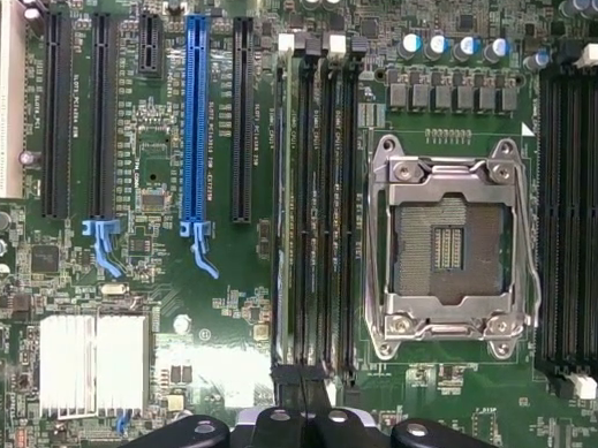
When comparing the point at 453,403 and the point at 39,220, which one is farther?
the point at 453,403

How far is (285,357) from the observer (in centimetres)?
20.5

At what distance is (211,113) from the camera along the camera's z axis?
20.3 cm

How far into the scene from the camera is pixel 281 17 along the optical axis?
0.205m

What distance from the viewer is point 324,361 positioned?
209 mm

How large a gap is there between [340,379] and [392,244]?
6.5cm

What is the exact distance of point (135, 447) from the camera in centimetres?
8.3

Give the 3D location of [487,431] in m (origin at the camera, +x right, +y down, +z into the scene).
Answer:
(0.089, 0.098, 0.220)

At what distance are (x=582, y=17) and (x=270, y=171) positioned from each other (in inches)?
6.58

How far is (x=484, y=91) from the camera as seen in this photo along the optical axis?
0.209 meters

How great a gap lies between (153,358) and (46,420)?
0.183 ft

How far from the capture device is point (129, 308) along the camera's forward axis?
0.202 meters

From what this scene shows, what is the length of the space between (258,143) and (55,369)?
132mm

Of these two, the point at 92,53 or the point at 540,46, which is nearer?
the point at 92,53

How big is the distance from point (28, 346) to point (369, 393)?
0.157 meters

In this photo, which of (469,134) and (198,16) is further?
(469,134)

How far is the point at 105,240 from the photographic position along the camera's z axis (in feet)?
0.618

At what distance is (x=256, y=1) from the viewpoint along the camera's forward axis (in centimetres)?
20.4

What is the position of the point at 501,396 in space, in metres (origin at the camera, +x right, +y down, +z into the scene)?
(0.096, 0.082, 0.220)

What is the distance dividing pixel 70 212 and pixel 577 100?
0.240 m

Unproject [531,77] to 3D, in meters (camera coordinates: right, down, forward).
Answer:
(0.110, -0.070, 0.217)
